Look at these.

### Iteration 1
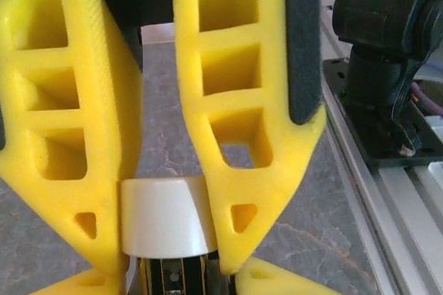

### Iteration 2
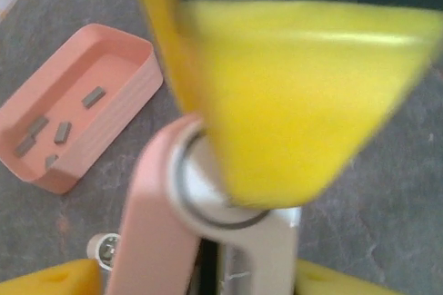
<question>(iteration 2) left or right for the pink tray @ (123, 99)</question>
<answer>Easy: left.</answer>

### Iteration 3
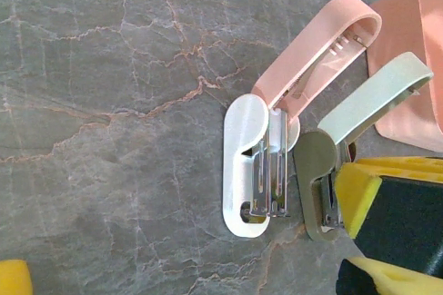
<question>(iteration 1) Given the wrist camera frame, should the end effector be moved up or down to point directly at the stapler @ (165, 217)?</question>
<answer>Nudge it up.</answer>
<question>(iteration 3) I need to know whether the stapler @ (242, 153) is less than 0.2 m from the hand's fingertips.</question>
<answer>yep</answer>
